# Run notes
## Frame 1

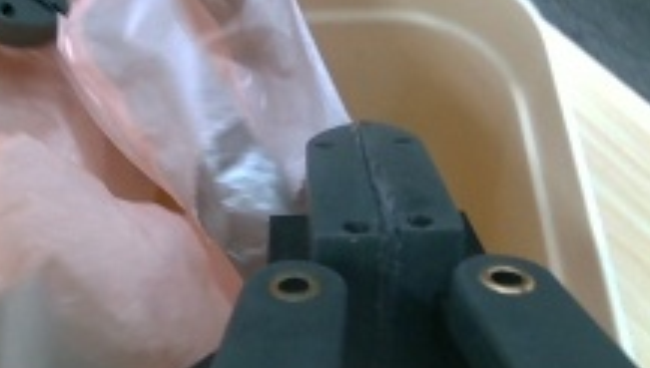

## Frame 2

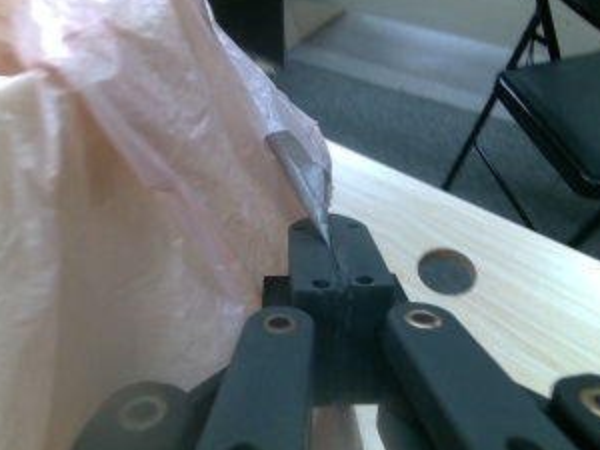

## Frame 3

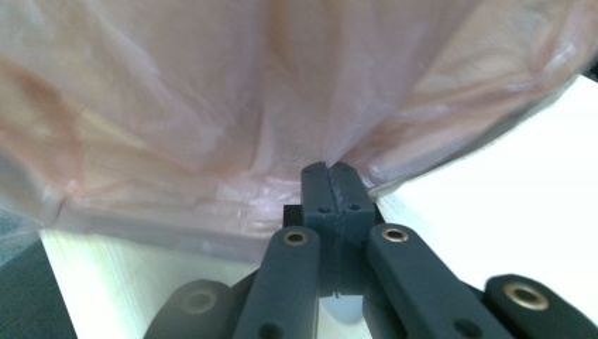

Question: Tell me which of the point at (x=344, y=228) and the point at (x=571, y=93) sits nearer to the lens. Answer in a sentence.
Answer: When the point at (x=344, y=228) and the point at (x=571, y=93) are compared by distance to the camera, the closer is the point at (x=344, y=228).

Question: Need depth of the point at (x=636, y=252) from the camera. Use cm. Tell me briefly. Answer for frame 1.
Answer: The point at (x=636, y=252) is at a depth of 43.2 cm.

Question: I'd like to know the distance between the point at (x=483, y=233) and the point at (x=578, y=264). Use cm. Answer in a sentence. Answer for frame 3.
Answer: distance from the point at (x=483, y=233) to the point at (x=578, y=264) is roughly 7.8 cm

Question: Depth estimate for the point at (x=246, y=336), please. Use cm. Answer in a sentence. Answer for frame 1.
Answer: From the look of it, the point at (x=246, y=336) is 6.3 cm from the camera.

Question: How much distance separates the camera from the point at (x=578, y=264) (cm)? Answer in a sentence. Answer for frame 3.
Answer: Looking through the camera, the point at (x=578, y=264) is about 27.0 cm away.

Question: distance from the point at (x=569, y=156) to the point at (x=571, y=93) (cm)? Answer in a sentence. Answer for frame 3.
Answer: The point at (x=571, y=93) lies at a distance from the point at (x=569, y=156) of about 9.1 cm.

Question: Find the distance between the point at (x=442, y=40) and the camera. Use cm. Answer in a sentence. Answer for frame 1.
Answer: The distance from the camera to the point at (x=442, y=40) is 18.0 cm.

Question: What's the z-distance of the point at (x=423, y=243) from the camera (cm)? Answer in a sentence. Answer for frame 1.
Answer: Looking through the camera, the point at (x=423, y=243) is about 8.0 cm away.

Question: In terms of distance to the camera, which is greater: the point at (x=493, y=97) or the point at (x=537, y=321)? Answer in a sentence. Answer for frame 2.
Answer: Between the point at (x=493, y=97) and the point at (x=537, y=321), the greater distance from the camera belongs to the point at (x=493, y=97).

